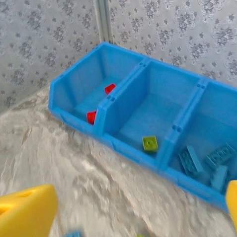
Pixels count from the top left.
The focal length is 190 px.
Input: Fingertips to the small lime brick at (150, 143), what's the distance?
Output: 35.8 centimeters from the fingertips.
